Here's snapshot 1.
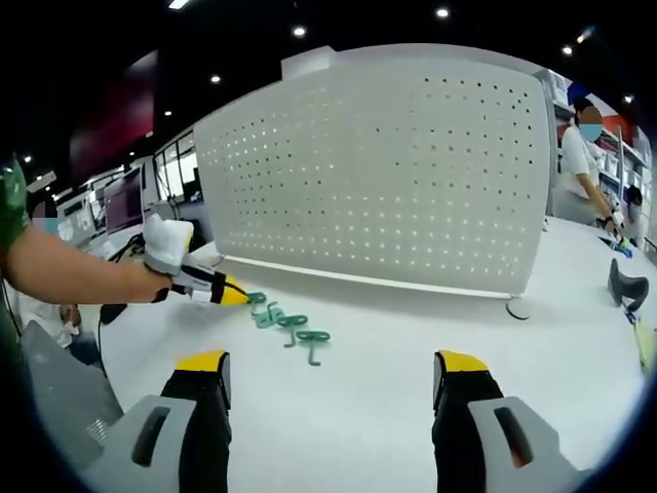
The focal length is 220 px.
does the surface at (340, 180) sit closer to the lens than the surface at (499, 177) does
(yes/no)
No
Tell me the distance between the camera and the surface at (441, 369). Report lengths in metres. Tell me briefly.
0.081 m from the camera.
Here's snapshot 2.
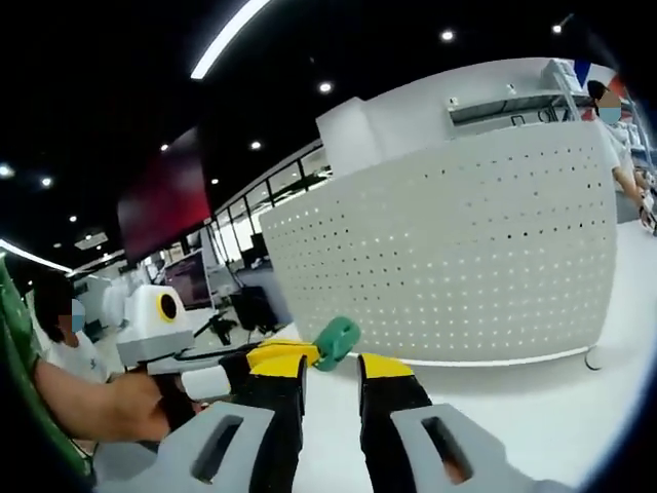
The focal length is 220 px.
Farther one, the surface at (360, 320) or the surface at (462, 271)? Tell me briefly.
The surface at (360, 320).
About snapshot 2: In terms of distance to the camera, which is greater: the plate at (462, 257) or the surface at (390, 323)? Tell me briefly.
The surface at (390, 323), it's more distant.
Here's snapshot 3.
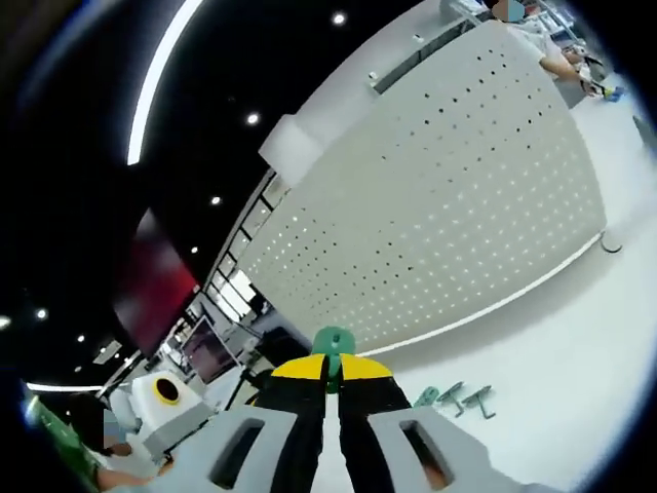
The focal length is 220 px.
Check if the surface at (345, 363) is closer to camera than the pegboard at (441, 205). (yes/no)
Yes
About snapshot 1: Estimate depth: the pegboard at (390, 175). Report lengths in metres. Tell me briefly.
The camera is 0.291 m from the pegboard at (390, 175).
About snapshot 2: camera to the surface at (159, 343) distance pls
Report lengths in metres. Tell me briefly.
It's 0.118 m away.
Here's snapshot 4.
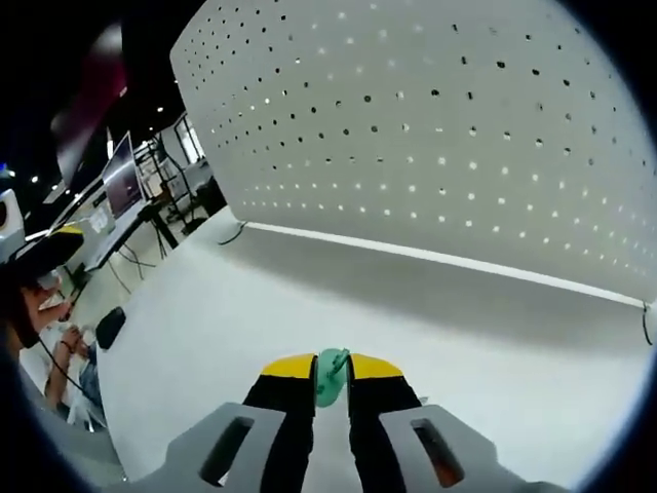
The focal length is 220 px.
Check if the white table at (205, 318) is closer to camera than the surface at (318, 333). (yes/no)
No
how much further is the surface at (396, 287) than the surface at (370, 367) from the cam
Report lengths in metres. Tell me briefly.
Approximately 0.101 m.
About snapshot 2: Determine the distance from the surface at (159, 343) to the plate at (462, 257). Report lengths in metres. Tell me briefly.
That's roughly 0.359 m.
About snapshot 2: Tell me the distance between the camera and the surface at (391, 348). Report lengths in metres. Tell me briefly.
Approximately 0.391 m.
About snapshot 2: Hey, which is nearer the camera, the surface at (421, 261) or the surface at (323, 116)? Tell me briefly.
Going with the surface at (421, 261).
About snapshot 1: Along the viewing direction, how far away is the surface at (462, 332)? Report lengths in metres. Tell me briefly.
About 0.245 m.
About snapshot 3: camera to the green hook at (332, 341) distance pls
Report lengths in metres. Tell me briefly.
Depth: 0.122 m.
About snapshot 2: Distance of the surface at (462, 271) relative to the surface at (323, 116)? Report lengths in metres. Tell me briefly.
The distance is about 3.041 m.
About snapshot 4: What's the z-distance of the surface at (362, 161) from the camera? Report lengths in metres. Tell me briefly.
Looks like 0.173 m.
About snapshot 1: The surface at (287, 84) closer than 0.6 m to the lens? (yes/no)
Yes
